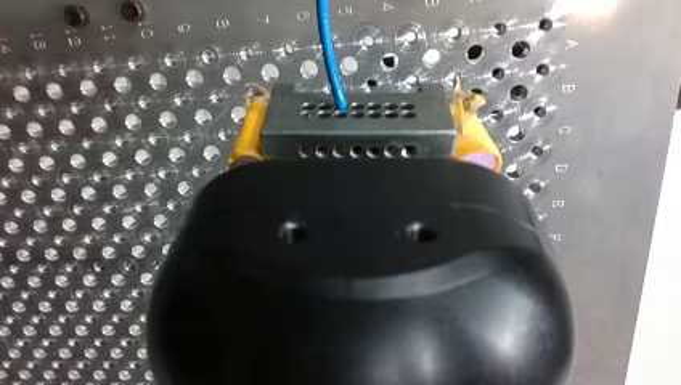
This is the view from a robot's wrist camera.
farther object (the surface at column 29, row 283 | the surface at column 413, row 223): surface at column 29, row 283
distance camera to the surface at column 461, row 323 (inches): 2.5
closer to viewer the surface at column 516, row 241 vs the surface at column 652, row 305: surface at column 516, row 241
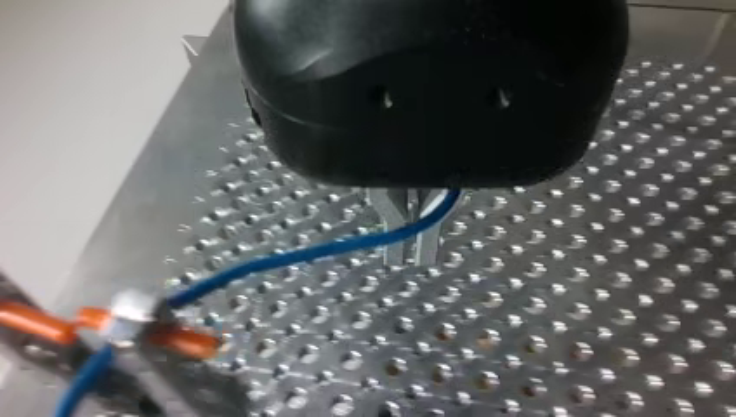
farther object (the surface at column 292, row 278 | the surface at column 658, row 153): surface at column 658, row 153
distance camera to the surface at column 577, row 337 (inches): 9.5
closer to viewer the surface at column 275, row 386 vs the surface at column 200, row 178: surface at column 275, row 386
